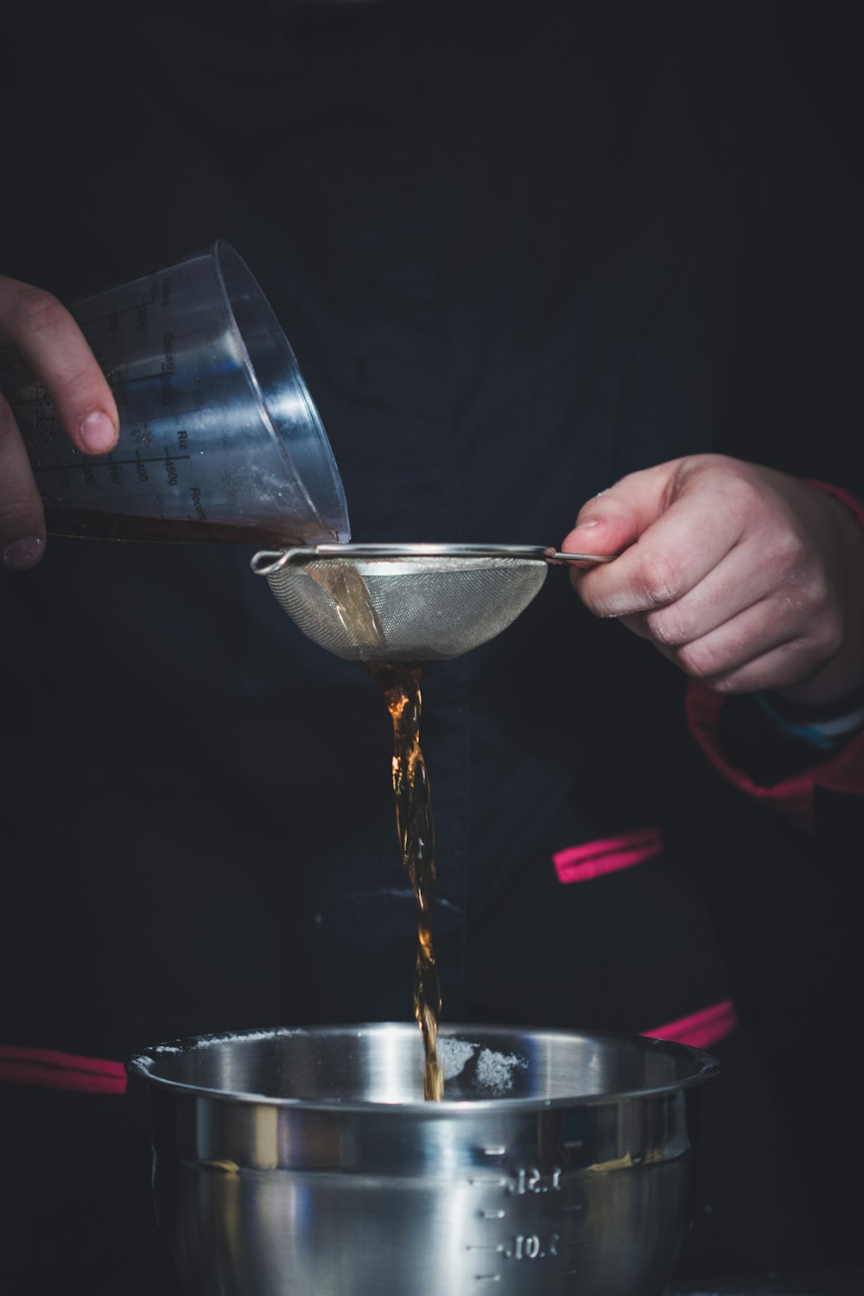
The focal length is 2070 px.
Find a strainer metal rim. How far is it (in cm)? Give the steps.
Location: (415, 551)
Endpoints: (251, 559), (612, 554)
Apparent size = √((612 - 251)² + (559 - 554)²) = 361 px
True size ≈ 11.2 cm
Distance from the camera = focal length × true size / apparent size = 2070 × 11.2 / 361 = 64.2 cm
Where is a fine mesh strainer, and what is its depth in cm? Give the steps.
Location: (407, 594)
Endpoints: (277, 599), (609, 560)
Apparent size = √((609 - 277)² + (599 - 560)²) = 334 px
True size ≈ 11.3 cm
Distance from the camera = focal length × true size / apparent size = 2070 × 11.3 / 334 = 70.0 cm
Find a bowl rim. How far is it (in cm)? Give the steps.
Location: (427, 1109)
Endpoints: (126, 1068), (716, 1068)
Apparent size = 716 - 126 = 590 px
True size ≈ 16.3 cm
Distance from the camera = focal length × true size / apparent size = 2070 × 16.3 / 590 = 57.2 cm
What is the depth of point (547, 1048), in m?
0.647
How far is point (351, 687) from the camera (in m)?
0.809
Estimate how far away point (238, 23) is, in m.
0.800
